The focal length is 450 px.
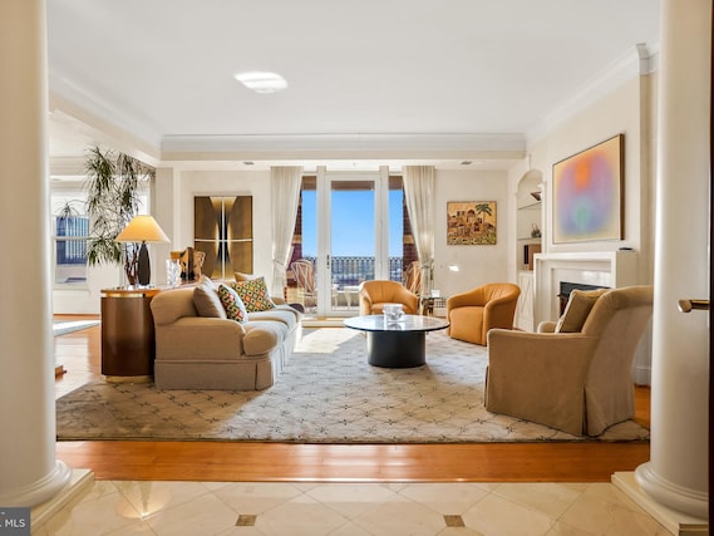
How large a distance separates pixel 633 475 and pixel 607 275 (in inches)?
104

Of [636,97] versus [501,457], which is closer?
[501,457]

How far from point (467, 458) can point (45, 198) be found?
2522 millimetres

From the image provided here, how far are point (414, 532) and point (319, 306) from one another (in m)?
5.91

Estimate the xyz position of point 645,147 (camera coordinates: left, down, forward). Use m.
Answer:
(-2.54, -1.06, 3.99)

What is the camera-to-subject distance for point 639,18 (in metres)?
3.43

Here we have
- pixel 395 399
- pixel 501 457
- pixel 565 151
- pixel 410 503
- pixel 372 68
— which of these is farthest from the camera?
pixel 565 151

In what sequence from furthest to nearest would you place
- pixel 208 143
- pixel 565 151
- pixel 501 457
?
1. pixel 208 143
2. pixel 565 151
3. pixel 501 457

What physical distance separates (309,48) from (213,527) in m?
3.55

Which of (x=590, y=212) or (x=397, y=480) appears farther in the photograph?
(x=590, y=212)

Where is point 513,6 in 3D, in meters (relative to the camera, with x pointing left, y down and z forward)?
(-1.13, -1.88, 3.23)

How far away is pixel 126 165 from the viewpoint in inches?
257

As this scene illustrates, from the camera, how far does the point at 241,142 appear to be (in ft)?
21.4

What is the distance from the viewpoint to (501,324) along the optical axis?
17.4 ft

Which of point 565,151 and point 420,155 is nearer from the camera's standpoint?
point 565,151

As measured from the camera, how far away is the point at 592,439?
280 cm

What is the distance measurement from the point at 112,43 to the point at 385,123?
328cm

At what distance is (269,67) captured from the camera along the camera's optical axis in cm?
417

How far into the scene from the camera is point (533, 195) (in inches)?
267

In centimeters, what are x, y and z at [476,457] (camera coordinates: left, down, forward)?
(-68, 108, 256)

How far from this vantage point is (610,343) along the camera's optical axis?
9.43ft

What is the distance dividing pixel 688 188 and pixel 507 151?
494cm

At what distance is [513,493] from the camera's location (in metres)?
2.18
